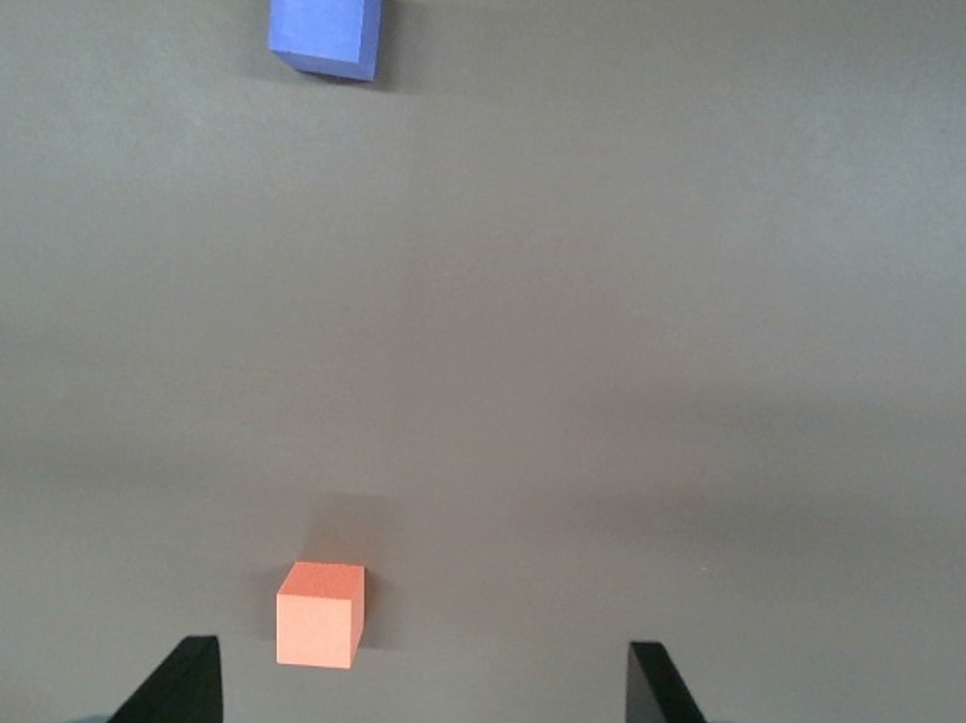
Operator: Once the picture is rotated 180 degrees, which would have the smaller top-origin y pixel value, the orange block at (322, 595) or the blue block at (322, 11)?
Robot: The orange block
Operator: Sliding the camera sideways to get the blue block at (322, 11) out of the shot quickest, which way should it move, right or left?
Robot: Right
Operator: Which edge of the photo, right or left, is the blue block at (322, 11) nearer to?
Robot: Left
